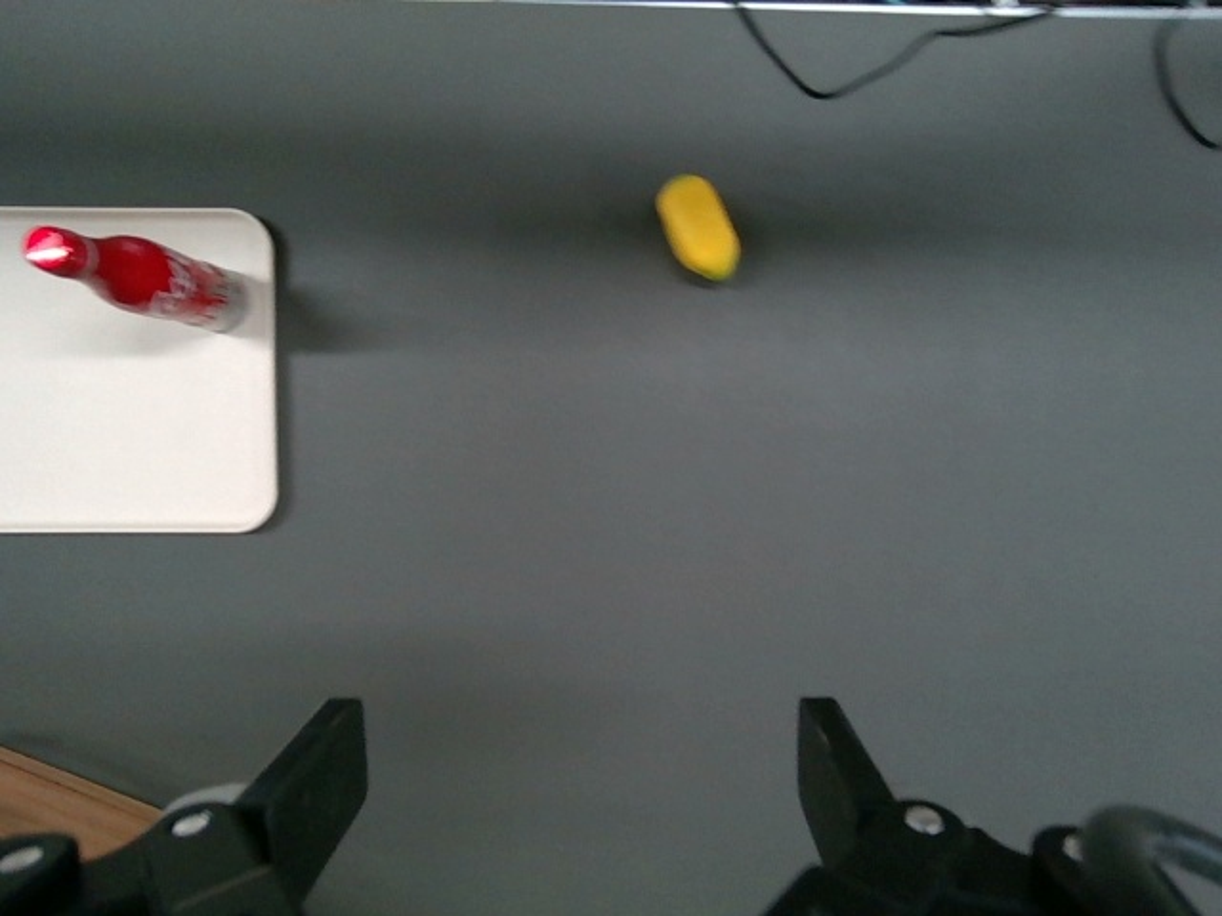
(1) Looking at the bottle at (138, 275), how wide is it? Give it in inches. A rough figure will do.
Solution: 2
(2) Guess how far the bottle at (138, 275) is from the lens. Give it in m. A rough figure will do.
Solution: 0.48
